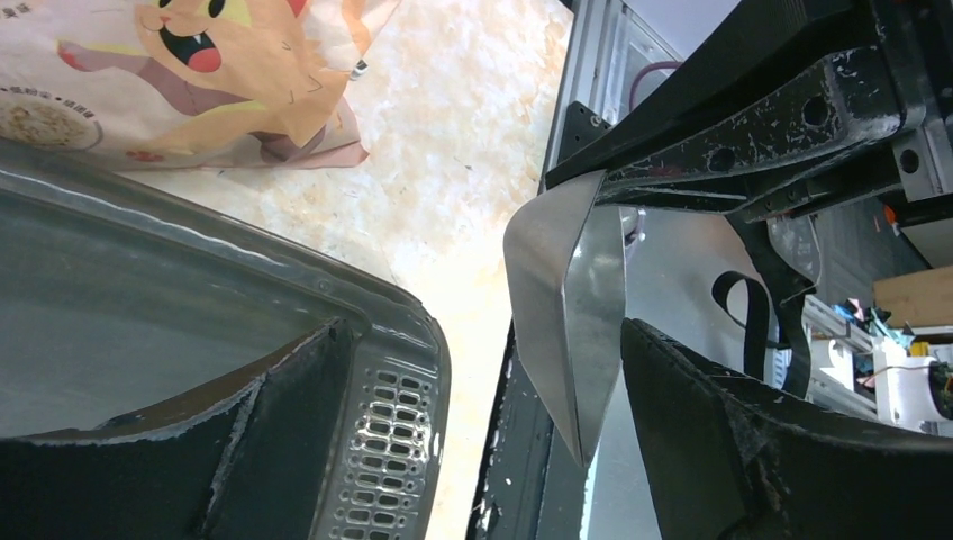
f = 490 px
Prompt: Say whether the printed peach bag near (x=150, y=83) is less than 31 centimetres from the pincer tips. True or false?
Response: true

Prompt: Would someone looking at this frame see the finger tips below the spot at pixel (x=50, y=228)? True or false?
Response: true

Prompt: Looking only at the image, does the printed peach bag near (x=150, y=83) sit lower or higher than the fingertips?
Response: higher

